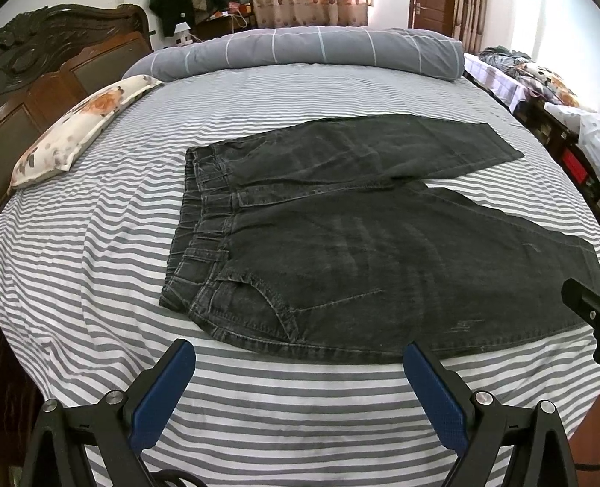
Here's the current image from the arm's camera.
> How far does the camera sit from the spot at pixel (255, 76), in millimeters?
I'd estimate 785 millimeters.
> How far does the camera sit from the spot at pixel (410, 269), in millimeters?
I'd estimate 286 millimeters.
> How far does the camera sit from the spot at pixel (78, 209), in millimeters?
I'd estimate 388 millimeters.
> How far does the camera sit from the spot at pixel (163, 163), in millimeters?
I'd estimate 448 millimeters.
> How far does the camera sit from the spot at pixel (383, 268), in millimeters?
I'd estimate 288 millimeters.
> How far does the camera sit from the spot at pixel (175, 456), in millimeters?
I'd estimate 170 millimeters.
